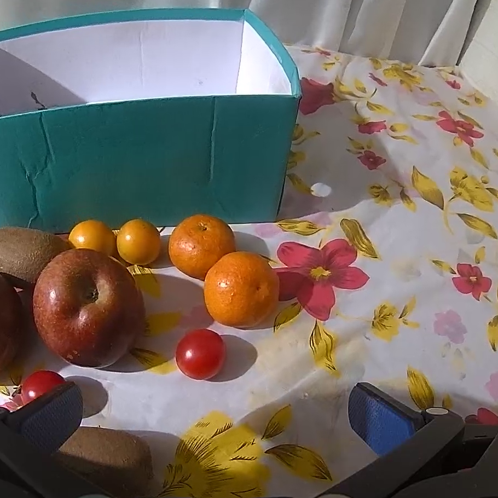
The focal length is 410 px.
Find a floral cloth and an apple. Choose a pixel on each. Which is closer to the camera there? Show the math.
Floral cloth: at (441, 261), depth ≈ 30.5 cm
Apple: at (88, 305), depth ≈ 21.1 cm
Depths: 21.1 < 30.5
Closer: apple
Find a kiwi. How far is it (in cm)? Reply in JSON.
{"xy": [18, 253], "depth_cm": 24.2}
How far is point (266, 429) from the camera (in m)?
0.222
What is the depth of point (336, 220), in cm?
32.0
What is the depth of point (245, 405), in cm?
23.0
